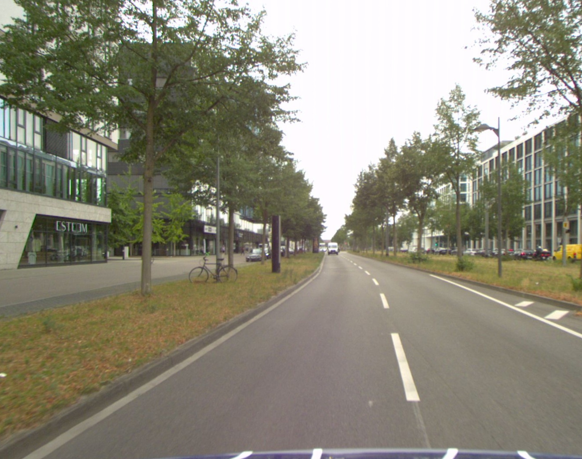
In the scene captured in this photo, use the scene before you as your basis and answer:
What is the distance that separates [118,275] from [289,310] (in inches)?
616

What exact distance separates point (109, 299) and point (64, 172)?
69.4ft

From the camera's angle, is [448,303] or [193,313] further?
[448,303]

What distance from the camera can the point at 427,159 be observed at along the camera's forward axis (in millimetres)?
18784

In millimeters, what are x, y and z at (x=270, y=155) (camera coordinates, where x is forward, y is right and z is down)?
(12616, -573, -2257)

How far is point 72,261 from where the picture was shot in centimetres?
3484

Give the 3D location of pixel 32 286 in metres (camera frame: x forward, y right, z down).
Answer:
(16.41, -10.10, 2.31)

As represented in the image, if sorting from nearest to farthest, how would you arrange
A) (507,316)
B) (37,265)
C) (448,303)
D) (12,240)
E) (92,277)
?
(507,316), (448,303), (92,277), (12,240), (37,265)

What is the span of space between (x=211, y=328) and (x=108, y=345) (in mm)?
1738

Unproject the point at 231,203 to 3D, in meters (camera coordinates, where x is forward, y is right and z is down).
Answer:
(17.12, -2.43, -1.05)

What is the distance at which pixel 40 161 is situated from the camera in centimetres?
2672

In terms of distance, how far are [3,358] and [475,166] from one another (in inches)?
815

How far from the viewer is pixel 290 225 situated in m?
42.1

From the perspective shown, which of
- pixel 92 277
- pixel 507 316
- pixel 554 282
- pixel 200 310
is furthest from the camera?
pixel 92 277

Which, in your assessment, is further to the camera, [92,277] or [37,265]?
[37,265]

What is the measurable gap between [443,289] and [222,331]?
924cm

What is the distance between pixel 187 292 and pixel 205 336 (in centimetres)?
664

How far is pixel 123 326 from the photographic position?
7.79m

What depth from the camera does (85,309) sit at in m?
10.2

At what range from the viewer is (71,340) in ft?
21.9

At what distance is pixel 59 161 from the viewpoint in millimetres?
28616

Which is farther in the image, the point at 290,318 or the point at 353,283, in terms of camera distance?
the point at 353,283

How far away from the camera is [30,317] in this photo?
9488mm
